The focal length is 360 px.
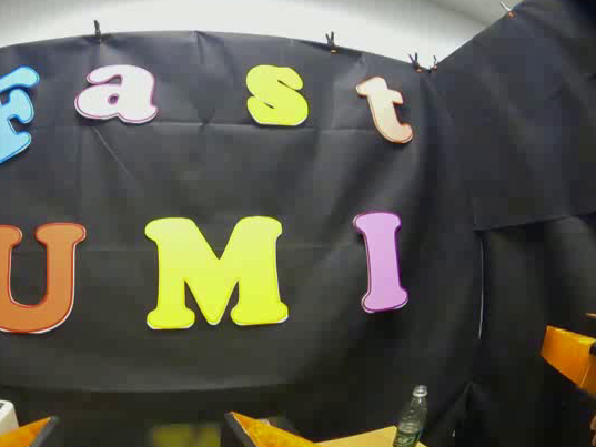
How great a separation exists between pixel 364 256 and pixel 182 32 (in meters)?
0.891

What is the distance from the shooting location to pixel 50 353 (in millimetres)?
569

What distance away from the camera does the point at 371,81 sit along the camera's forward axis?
1079 mm

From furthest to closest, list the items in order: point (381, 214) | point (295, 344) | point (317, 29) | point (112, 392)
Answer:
1. point (317, 29)
2. point (381, 214)
3. point (295, 344)
4. point (112, 392)

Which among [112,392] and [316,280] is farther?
[316,280]

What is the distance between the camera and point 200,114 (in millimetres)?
876

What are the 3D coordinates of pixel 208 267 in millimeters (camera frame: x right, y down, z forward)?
(-199, 113, 767)

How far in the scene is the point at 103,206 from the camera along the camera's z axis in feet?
2.340

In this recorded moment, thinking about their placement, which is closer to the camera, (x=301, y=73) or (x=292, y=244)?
(x=292, y=244)

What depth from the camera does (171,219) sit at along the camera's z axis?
2.514ft

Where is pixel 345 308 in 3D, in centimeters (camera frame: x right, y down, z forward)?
(12.7, 22.7, 85.3)

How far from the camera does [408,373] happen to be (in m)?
0.891

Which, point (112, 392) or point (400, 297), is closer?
point (112, 392)

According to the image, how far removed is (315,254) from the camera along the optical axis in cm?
87.2

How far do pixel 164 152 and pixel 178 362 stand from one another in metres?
0.561

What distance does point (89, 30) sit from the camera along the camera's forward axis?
0.866m

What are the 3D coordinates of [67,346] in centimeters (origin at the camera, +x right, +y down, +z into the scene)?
(-47.3, 30.0, 58.9)

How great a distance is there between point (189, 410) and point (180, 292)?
311 mm

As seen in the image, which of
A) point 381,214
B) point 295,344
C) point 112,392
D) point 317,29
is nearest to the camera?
point 112,392

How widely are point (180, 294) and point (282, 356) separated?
0.291 meters

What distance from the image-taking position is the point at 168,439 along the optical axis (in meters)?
0.405

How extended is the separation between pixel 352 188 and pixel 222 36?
2.118 ft

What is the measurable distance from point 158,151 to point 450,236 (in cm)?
80.6
